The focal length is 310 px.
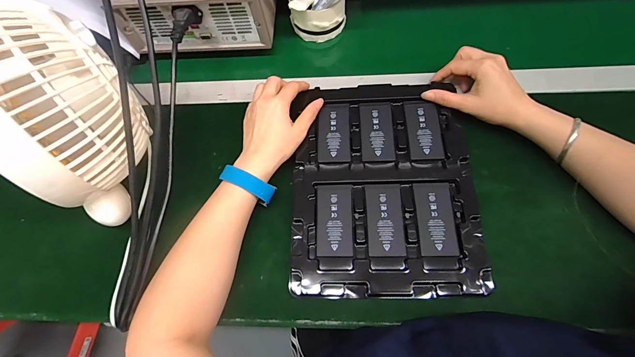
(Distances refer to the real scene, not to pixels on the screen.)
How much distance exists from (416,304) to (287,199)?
0.190 meters

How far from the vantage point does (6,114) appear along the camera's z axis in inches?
9.72

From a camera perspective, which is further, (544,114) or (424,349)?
(544,114)

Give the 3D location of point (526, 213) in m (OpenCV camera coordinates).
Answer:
(0.252, 0.042, 0.376)

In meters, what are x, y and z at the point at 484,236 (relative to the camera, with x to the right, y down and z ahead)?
(0.196, 0.068, 0.367)

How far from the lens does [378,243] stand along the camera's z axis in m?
0.362

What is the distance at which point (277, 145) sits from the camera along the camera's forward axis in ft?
1.246

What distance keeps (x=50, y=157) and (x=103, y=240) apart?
0.164 m

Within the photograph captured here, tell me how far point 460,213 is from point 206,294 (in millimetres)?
298

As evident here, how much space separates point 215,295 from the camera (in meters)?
0.334

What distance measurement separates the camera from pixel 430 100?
41.3 centimetres

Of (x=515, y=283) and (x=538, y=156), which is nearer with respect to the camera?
(x=515, y=283)

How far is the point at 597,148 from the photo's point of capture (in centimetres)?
35.2

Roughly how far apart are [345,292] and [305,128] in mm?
203

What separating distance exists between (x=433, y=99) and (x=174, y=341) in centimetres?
40.4

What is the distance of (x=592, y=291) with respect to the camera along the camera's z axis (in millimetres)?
325

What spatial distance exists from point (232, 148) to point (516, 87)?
1.217 feet

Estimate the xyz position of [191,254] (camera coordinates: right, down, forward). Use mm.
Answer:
(-132, 80, 328)

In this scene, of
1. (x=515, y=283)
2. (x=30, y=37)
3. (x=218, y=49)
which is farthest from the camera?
(x=218, y=49)

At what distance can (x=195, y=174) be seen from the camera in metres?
0.422

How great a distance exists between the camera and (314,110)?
41.1 cm

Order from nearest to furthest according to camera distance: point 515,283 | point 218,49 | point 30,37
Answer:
point 30,37 → point 515,283 → point 218,49

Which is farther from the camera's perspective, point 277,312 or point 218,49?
point 218,49
